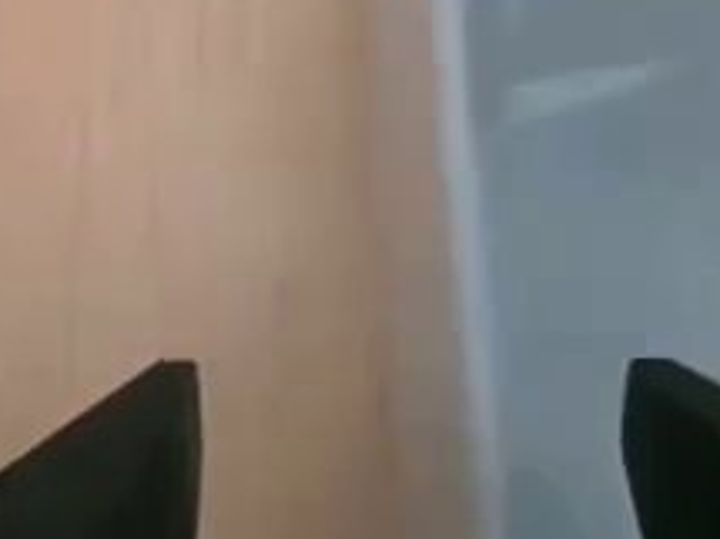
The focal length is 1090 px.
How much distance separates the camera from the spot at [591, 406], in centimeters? Roughly 13 centimeters
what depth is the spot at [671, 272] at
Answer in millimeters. Roughly 130 millimeters
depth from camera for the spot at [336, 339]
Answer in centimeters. Roughly 12 centimeters
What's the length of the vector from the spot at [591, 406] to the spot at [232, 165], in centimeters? Roughly 5 centimeters
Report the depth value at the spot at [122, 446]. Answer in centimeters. Roughly 8 centimeters
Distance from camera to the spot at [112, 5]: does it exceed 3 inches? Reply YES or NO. YES
